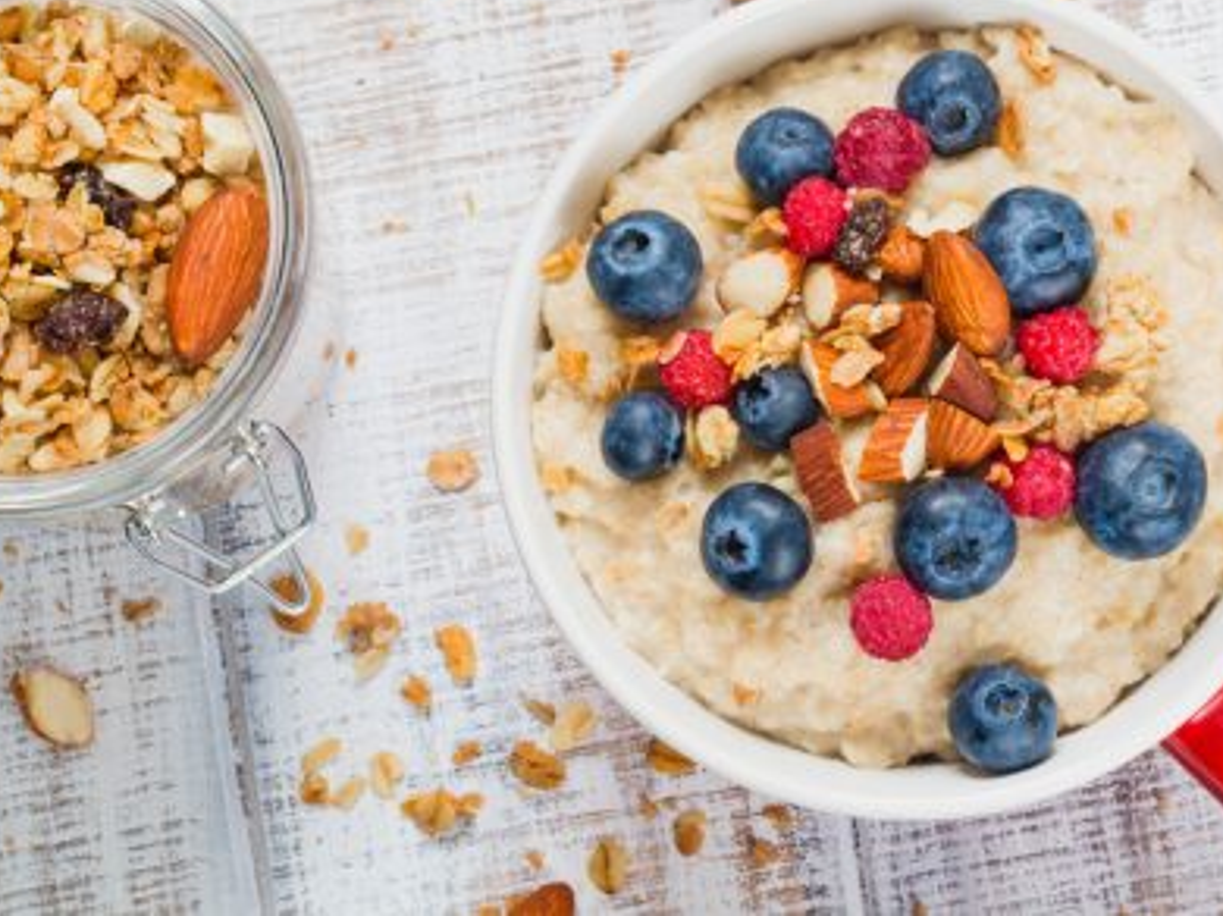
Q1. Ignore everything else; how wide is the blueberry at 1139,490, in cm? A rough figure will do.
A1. Approx. 2 centimetres.

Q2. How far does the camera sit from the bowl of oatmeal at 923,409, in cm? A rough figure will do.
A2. Approx. 52 centimetres.

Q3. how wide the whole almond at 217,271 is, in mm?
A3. Approx. 14 millimetres.

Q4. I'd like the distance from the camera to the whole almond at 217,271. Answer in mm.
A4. Approx. 558 millimetres.

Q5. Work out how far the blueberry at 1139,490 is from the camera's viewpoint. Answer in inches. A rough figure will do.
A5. Approx. 20 inches.

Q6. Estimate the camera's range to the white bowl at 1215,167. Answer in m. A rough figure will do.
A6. Approx. 0.55 metres.

